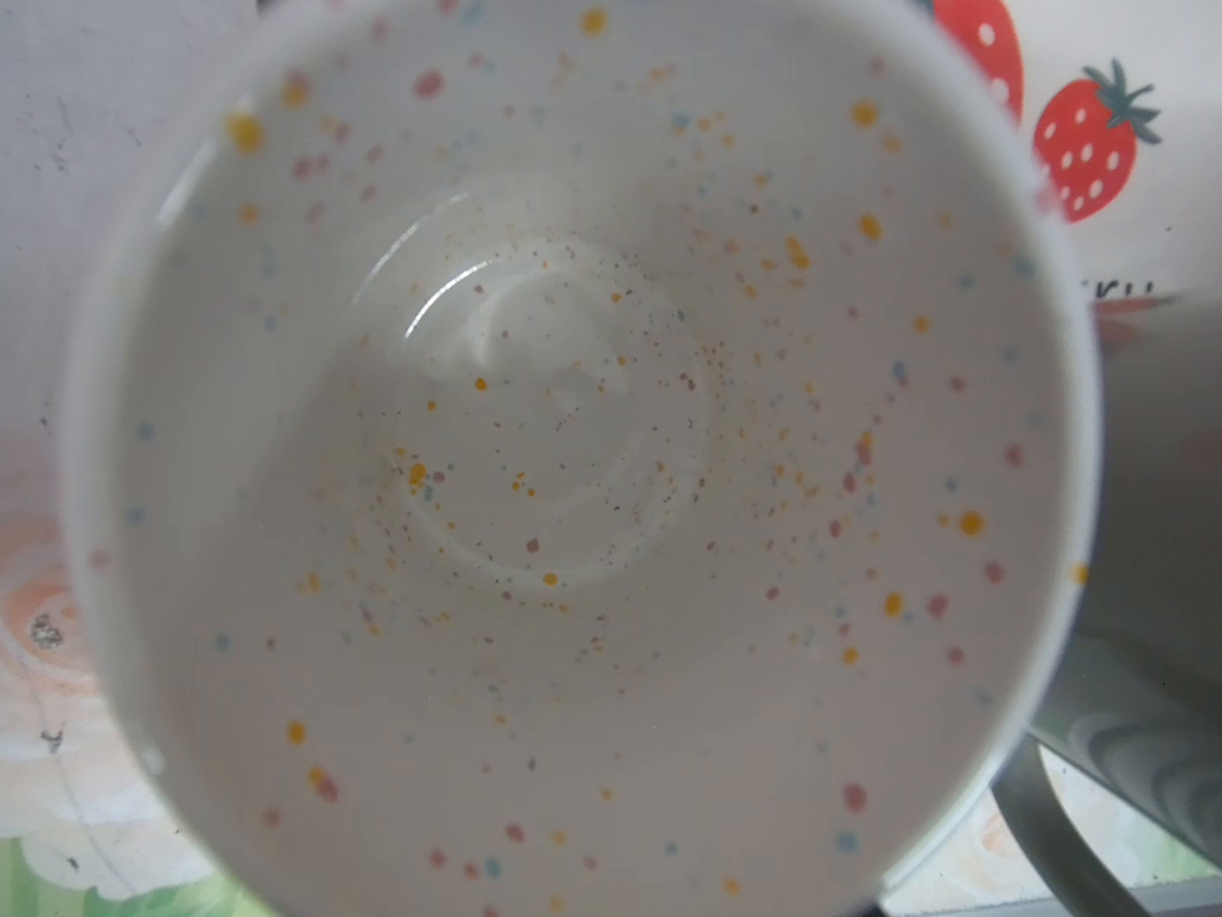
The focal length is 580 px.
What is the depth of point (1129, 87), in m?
0.16
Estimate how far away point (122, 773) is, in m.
0.14
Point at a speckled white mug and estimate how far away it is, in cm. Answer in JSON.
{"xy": [582, 421], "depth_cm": 13.3}
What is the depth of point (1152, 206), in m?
0.16
